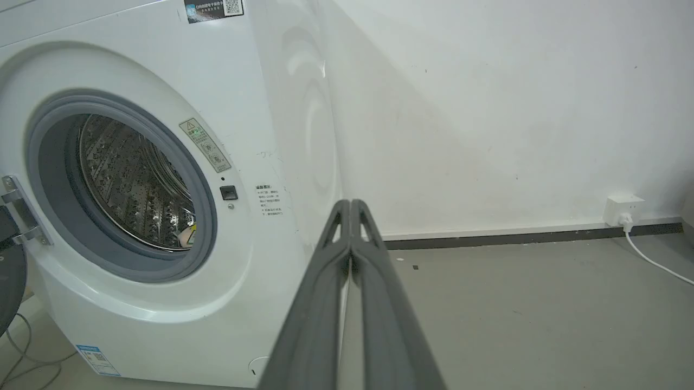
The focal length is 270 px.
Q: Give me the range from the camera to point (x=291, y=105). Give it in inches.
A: 15.8 inches.
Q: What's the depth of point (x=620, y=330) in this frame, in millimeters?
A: 598 millimeters.
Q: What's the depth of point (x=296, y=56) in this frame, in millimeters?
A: 446 millimeters.
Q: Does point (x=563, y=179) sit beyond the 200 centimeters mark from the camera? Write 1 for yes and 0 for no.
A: 0
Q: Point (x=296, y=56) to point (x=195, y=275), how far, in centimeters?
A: 42.1 centimeters.
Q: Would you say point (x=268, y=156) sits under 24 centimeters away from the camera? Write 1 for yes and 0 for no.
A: 0
